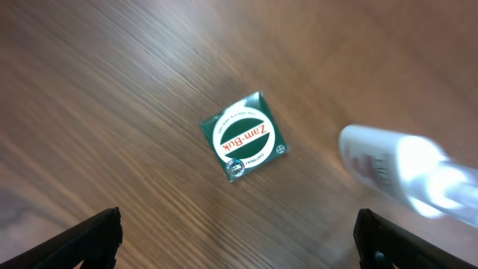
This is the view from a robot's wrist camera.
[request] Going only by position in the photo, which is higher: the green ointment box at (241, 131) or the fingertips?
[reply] The green ointment box at (241, 131).
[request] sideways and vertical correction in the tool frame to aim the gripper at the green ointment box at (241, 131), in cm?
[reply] 0.1 cm right, 2.3 cm down.
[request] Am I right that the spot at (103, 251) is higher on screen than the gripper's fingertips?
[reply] No.
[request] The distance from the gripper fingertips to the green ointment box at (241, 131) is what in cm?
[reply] ~13.2 cm.
